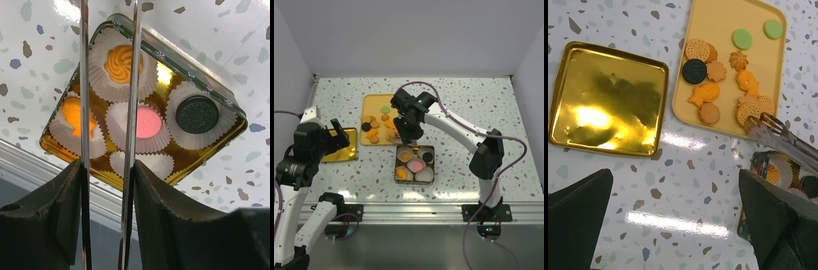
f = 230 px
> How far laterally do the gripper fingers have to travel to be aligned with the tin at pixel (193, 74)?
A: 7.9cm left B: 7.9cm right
B: 7.9cm right
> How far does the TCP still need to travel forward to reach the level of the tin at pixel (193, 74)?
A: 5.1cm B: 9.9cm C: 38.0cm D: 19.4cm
B: 9.9cm
